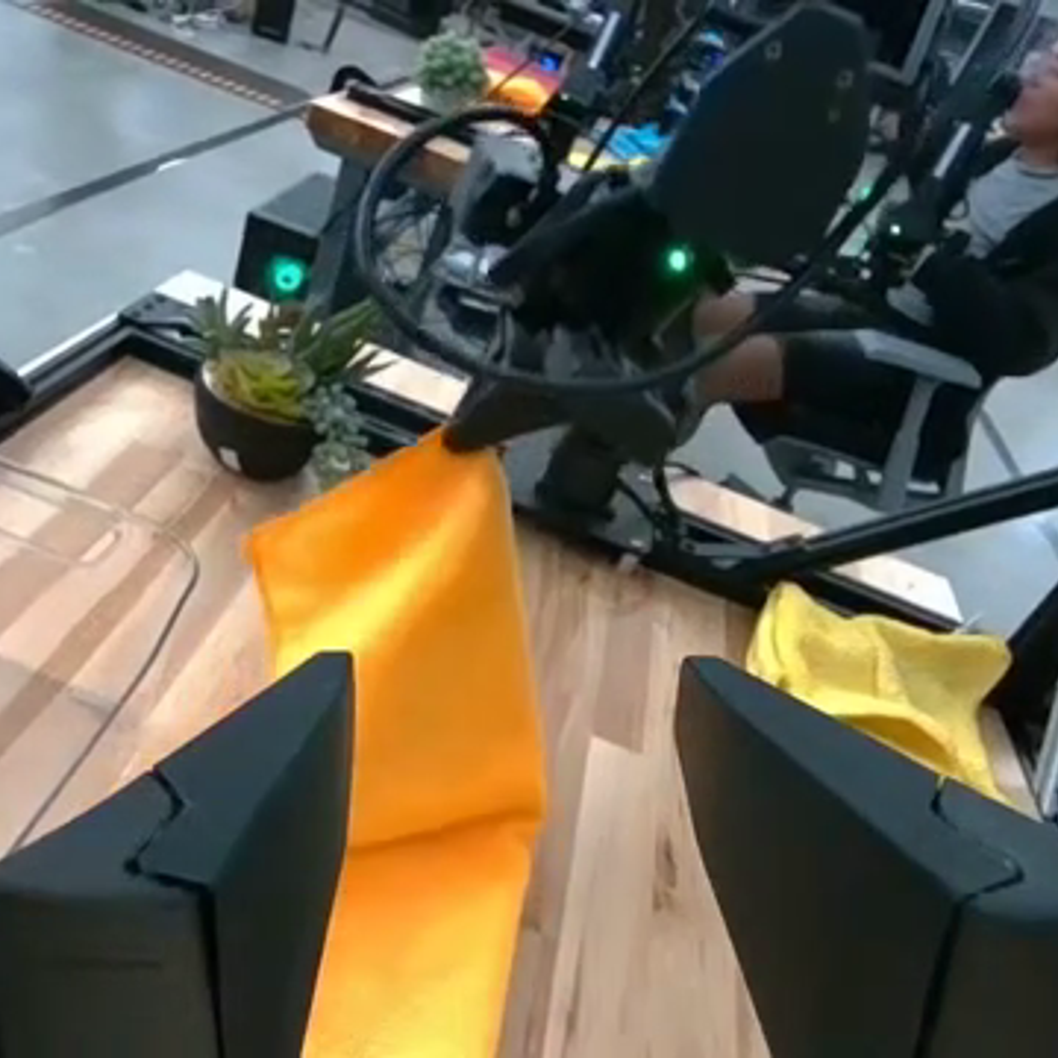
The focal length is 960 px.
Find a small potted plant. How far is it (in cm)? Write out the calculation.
Location: (274, 409)
Opposite edges: (276, 481), (286, 308)
Apparent span = √((286 − 276)² + (481 − 308)²) = 173 px
Physical span ≈ 12.0 cm
Distance = focal length × physical span / apparent span = 960 × 12.0 / 173 = 66.6 cm
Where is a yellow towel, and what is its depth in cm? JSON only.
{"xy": [894, 677], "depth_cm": 65.8}
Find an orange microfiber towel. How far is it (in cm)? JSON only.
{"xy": [424, 504], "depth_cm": 38.8}
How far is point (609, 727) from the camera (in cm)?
57.3
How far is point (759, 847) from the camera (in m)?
0.084
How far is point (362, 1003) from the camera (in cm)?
38.8
